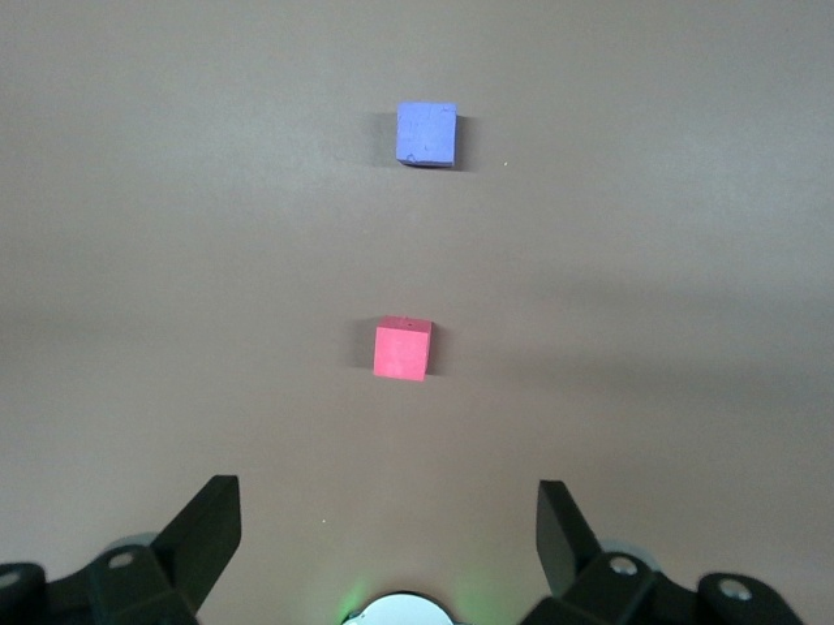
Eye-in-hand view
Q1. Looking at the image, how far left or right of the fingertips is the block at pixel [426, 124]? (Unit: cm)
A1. right: 1.6

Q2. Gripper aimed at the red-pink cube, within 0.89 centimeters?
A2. no

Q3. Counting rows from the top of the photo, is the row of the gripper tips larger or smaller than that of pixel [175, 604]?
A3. smaller

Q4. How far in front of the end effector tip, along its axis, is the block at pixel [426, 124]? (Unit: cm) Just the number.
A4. 38.4

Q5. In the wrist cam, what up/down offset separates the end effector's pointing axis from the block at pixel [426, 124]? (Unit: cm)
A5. up: 23.2

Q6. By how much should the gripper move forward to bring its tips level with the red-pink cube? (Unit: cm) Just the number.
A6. 41.6

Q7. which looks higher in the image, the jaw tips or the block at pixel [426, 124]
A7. the block at pixel [426, 124]

